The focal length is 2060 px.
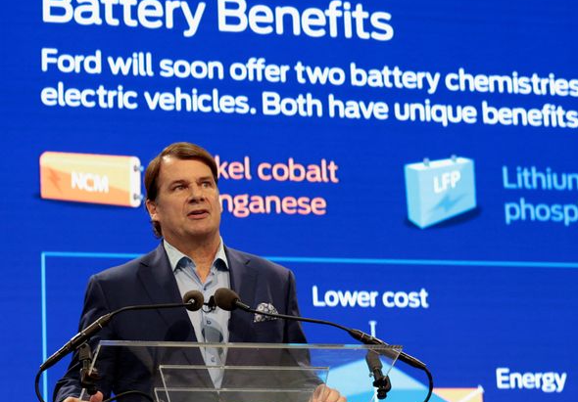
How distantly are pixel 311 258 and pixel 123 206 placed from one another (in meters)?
0.68

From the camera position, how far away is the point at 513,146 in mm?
7523

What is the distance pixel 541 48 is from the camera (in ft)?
25.5

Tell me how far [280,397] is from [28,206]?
305cm

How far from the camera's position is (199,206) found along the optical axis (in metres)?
5.00

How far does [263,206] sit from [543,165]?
1.17m

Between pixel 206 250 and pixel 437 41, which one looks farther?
pixel 437 41

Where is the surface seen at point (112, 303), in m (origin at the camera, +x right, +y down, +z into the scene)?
(-0.41, 0.24, 4.81)

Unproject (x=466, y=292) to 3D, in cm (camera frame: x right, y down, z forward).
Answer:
(62, 32, 722)

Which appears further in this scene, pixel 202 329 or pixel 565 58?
pixel 565 58

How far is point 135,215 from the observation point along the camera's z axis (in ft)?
22.1

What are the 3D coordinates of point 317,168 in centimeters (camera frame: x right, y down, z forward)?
(10, -11, 714)

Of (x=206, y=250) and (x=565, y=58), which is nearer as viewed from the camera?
(x=206, y=250)

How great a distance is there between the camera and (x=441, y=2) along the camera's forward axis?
7687 millimetres

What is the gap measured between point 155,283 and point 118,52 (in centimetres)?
216

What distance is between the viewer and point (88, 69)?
22.5ft

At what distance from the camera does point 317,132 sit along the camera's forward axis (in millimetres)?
7206

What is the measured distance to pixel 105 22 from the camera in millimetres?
6962

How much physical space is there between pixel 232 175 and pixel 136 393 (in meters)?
3.31

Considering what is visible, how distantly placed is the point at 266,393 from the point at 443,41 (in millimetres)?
4098

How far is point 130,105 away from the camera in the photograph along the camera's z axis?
6.87 meters
